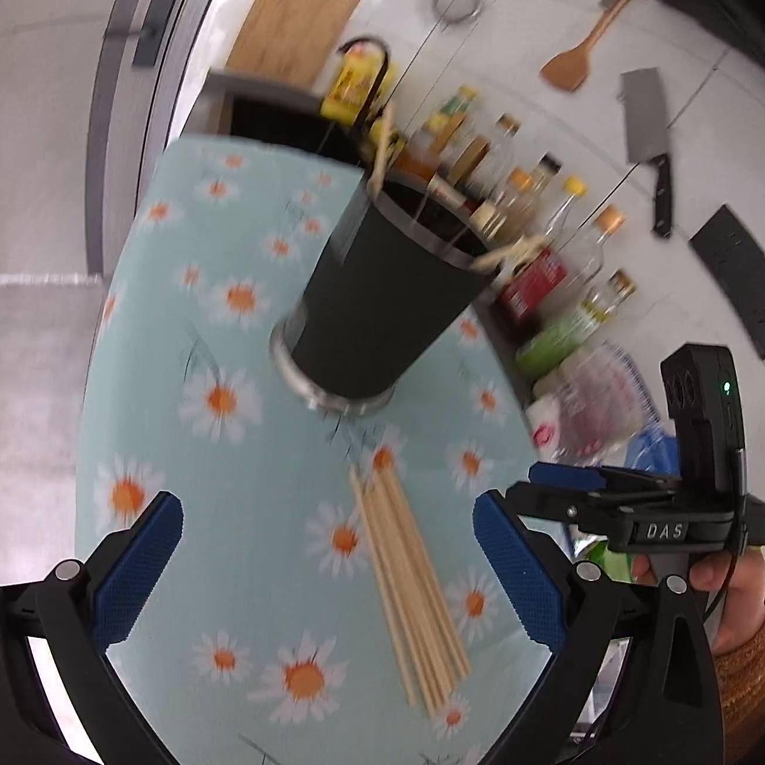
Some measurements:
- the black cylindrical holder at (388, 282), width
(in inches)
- roughly 3.7 in
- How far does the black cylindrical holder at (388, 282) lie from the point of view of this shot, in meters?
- I'd say 0.198 m.
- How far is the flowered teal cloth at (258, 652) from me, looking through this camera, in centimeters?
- I'd estimate 17.8 cm.
